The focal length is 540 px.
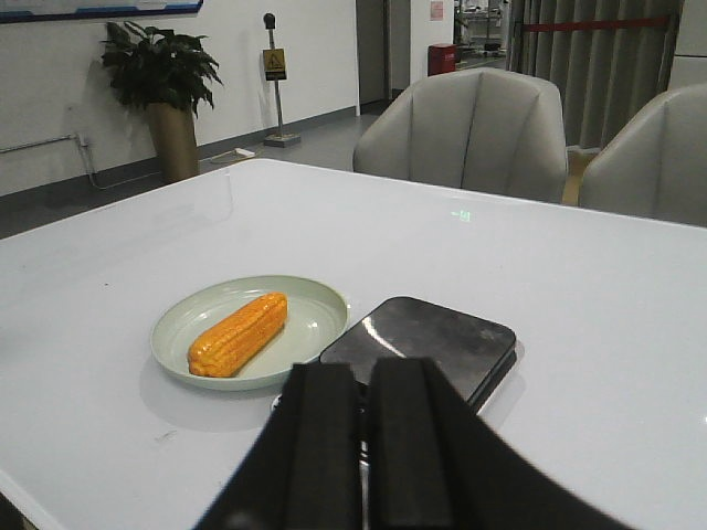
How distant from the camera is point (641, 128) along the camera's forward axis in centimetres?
102.3

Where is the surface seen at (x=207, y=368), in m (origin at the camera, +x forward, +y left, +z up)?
(0.475, 0.125, -0.101)

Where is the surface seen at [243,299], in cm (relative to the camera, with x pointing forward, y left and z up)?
(62.5, 12.3, -5.5)

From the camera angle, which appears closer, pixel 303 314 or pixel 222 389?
pixel 222 389

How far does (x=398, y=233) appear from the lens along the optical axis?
2.651ft

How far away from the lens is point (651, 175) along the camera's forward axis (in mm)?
1024

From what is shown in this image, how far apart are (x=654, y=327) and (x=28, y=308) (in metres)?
0.699

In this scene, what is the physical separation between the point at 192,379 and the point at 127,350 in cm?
13.4

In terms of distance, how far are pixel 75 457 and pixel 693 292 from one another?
2.095 feet

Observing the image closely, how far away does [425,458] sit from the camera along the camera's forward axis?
0.278 feet

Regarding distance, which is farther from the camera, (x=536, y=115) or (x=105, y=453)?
(x=536, y=115)

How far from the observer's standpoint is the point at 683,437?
1.370ft

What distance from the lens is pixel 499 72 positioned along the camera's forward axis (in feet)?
4.020

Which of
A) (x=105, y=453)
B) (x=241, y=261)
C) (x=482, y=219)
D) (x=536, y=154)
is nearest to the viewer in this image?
(x=105, y=453)

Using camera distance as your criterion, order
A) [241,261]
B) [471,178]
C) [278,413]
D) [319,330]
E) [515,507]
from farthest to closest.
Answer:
[471,178] → [241,261] → [319,330] → [278,413] → [515,507]

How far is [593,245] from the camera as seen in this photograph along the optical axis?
29.13 inches

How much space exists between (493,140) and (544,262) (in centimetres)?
56.8

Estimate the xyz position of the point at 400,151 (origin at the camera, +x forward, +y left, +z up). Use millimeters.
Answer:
(1280, -118, 236)

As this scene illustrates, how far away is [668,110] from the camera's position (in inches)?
39.90

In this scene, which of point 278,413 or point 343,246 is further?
point 343,246

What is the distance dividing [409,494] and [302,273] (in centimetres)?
63.1

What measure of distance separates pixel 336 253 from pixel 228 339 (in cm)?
28.8

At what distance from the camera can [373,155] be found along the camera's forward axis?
4.146 ft
